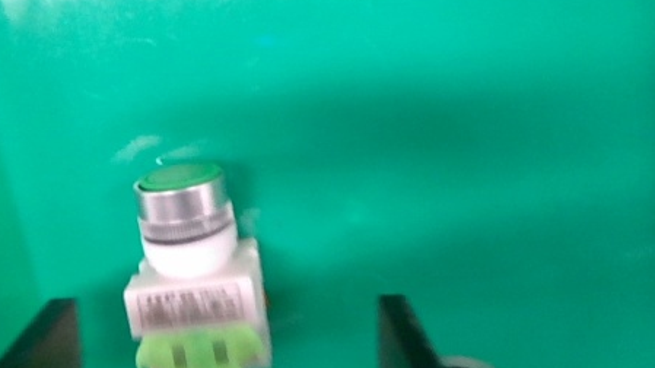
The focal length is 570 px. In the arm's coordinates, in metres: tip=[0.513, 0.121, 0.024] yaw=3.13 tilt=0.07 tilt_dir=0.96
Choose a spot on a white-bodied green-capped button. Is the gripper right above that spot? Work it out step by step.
White-bodied green-capped button: at (188, 272)
Going straight down, the gripper lands at: (230, 338)
Error right in the picture ~ -0.011 m
Error up in the picture ~ 0.021 m
Picture right, in the arm's axes = (cos(yaw), sin(yaw)) = (cos(3.13), sin(3.13)) = (-1.000, 0.012)
Picture up, in the arm's axes = (-sin(yaw), cos(yaw)) = (-0.012, -1.000)
Move = error right * picture right + error up * picture up = -0.011 * (-1.000, 0.012) + 0.021 * (-0.012, -1.000) = (0.011, -0.021) m
New position = tip + move = (0.513, 0.121) + (0.011, -0.021) = (0.524, 0.100) m
Length of the move = sqrt(0.011**2 + (-0.021)**2) = 0.024 m
Lined up (within 0.02 m)? 0.024 >= 0.02, so no
